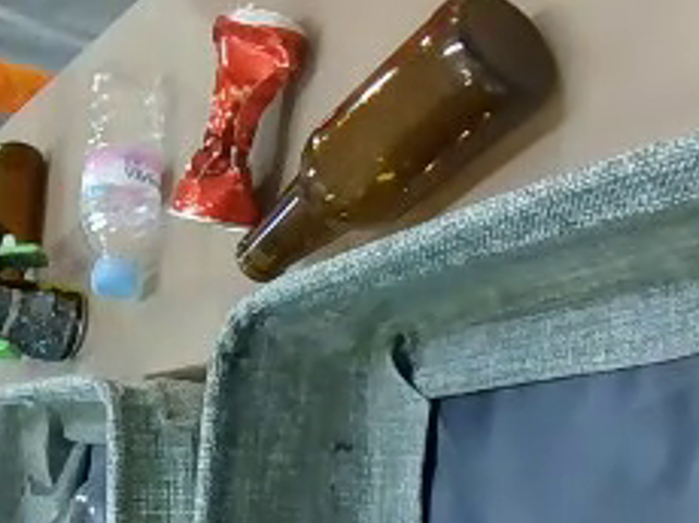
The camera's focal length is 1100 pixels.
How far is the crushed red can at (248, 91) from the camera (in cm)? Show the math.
Actual span ≈ 11.9 cm
Edge pixels: (216, 224), (267, 15)
Span in the image = √((267 − 216)² + (224 − 15)²) = 215 px
Depth = focal length × actual span / span in the image = 1100 × 11.9 / 215 = 60.9 cm
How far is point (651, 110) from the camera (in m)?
0.364
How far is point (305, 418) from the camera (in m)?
0.455
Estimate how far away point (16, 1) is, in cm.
217.1
